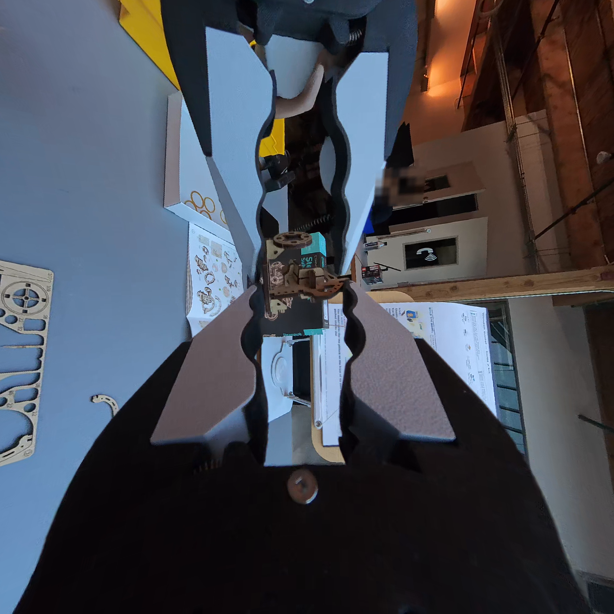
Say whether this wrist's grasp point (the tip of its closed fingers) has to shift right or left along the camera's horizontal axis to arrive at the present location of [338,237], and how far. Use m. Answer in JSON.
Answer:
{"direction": "right", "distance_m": 0.019}

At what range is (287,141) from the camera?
270.3 cm

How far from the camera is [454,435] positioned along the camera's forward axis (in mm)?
63

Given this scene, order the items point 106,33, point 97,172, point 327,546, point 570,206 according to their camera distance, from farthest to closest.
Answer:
point 570,206
point 106,33
point 97,172
point 327,546

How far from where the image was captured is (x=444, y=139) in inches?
180.63

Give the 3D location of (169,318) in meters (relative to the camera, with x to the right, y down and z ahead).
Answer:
(-0.196, 0.016, 0.366)

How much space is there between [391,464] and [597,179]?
197.49 inches

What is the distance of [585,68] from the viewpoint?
3238mm

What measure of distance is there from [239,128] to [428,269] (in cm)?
488.7

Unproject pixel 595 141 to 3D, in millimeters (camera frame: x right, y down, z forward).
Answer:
(3561, -2036, 3175)

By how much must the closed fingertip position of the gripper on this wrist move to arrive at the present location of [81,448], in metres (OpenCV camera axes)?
(-0.223, 0.155, 0.104)

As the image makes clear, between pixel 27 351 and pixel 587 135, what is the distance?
5.417 metres

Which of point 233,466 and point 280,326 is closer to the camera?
point 233,466

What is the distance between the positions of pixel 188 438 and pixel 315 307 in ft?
1.398

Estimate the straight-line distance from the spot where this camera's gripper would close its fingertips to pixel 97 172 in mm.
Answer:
309

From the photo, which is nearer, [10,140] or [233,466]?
[233,466]

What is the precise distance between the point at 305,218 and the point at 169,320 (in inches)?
112.72

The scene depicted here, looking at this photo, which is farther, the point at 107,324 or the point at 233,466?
the point at 107,324

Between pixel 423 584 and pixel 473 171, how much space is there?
17.934ft

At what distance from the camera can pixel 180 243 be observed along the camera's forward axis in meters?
0.396

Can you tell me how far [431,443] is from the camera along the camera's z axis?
0.062m

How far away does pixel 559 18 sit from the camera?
3576 millimetres

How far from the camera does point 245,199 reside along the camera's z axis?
0.118m

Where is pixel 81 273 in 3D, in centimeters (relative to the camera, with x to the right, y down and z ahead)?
(-23.6, -3.5, 27.0)

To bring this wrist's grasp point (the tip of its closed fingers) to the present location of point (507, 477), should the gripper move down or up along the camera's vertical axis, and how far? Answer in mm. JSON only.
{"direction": "down", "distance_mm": 50}

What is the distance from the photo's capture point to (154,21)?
0.324 metres

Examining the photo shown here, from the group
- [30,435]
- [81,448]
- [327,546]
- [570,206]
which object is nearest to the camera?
[327,546]
